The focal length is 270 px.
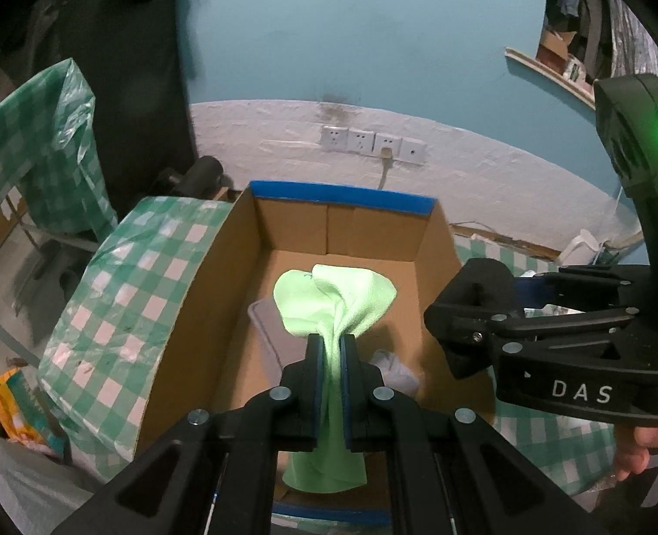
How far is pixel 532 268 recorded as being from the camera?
1.191 feet

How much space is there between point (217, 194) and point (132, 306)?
2.247ft

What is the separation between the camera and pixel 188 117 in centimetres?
76.2

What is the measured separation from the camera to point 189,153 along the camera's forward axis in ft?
2.780

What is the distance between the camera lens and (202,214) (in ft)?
1.346

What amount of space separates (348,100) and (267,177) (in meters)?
0.424

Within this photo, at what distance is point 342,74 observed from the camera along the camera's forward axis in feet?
2.077

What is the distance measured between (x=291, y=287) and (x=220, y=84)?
2.905 ft

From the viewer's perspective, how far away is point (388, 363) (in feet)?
0.773

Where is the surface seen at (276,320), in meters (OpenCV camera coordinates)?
(-0.054, 0.055, 0.272)

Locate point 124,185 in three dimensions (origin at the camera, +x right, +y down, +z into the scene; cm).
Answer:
(-58.9, -24.0, 57.7)

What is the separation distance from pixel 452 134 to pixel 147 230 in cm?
85.0

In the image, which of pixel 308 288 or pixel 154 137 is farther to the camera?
pixel 154 137

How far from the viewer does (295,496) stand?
0.175 metres

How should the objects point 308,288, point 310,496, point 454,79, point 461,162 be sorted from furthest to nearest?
point 461,162, point 454,79, point 310,496, point 308,288

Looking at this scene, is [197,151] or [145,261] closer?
[145,261]

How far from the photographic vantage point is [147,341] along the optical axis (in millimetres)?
274

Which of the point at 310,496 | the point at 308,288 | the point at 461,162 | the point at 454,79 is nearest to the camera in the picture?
the point at 308,288

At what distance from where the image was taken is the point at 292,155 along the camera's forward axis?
87.2cm

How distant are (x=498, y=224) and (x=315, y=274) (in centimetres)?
104.7

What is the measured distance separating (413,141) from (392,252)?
22.95 inches

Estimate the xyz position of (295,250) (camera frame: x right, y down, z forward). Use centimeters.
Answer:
(-4.7, -2.3, 37.3)

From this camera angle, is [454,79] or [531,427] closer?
[531,427]
